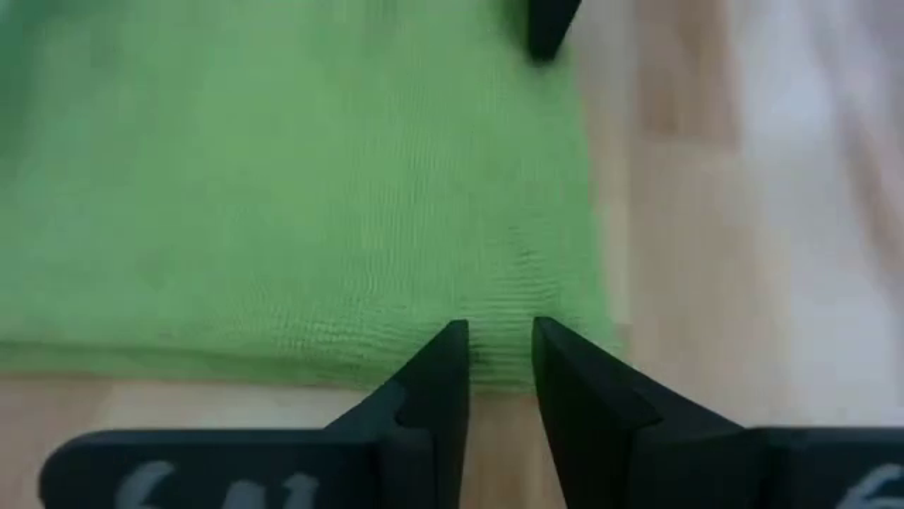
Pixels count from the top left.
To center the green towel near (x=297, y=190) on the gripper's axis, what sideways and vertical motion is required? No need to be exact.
It's 0.06 meters left and 0.03 meters up in the gripper's frame.
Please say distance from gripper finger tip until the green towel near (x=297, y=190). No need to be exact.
Close to 0.07 meters.
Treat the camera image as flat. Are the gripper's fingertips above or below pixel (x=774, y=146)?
In the camera image, the gripper's fingertips are below pixel (x=774, y=146).
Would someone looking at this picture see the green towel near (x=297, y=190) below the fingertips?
No.
